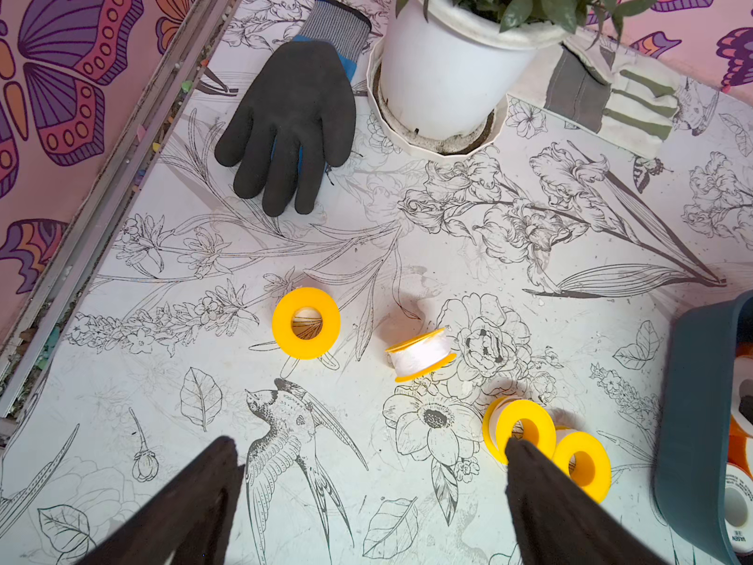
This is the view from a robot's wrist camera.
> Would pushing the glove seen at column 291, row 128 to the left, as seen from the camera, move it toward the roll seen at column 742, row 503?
no
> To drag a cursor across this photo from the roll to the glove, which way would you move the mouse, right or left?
left
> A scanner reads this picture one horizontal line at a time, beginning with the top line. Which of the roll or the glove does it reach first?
the glove
